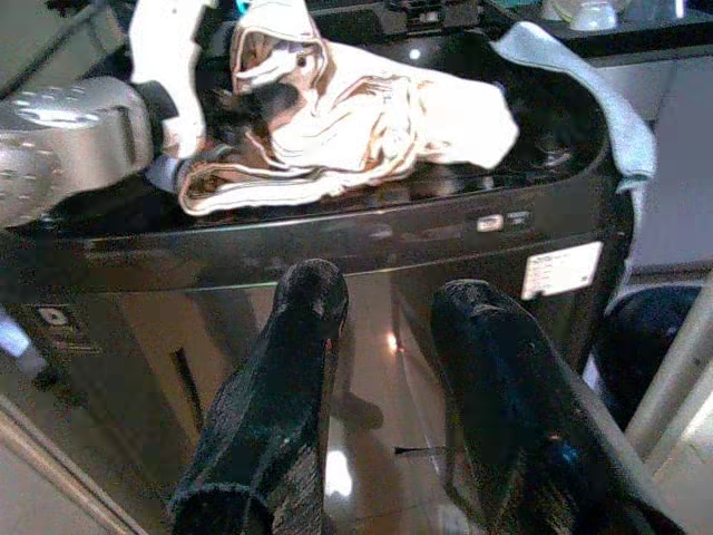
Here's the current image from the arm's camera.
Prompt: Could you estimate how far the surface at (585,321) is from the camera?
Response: 0.402 m

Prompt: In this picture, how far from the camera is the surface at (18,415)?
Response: 0.447 m

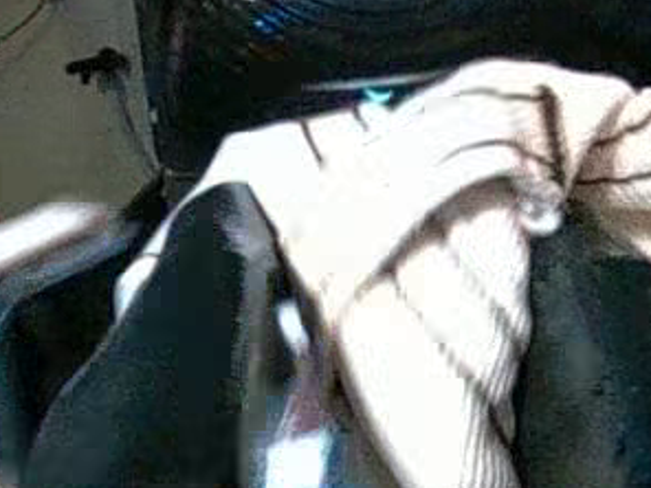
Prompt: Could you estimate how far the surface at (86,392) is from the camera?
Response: 0.068 m

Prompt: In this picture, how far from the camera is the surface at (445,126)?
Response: 0.090 m

